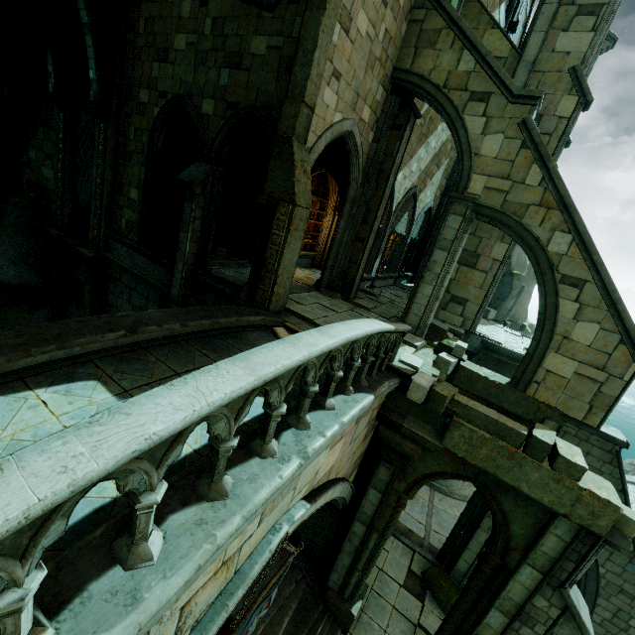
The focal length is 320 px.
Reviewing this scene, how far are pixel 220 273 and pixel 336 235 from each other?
14.8 feet

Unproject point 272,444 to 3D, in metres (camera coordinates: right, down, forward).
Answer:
(-0.49, 1.39, 3.46)

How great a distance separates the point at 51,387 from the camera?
3939mm

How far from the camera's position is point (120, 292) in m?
13.0

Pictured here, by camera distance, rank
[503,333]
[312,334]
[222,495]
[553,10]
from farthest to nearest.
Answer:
[503,333] > [553,10] > [312,334] > [222,495]

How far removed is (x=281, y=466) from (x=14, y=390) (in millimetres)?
3311

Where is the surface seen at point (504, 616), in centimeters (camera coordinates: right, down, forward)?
(412, 658, 699)

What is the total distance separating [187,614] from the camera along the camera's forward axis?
3.00 meters

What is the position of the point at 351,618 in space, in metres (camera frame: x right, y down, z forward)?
(0.97, 8.56, 9.02)

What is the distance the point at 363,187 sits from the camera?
1144 centimetres

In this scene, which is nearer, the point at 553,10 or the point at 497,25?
the point at 553,10

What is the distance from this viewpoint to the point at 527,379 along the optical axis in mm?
9664

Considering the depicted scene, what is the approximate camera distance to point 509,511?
6.70 metres

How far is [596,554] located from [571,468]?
6.32 feet

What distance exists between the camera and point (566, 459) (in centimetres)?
596

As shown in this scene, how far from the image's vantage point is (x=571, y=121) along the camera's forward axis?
1155 centimetres

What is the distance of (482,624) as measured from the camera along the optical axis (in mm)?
7258

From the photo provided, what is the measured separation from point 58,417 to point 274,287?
5.86 m

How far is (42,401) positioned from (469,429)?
7247 mm

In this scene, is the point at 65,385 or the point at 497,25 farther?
the point at 497,25

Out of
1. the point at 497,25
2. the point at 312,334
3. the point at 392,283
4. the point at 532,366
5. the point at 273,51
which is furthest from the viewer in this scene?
the point at 392,283

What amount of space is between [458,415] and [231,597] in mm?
5348

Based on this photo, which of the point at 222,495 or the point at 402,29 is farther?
the point at 402,29
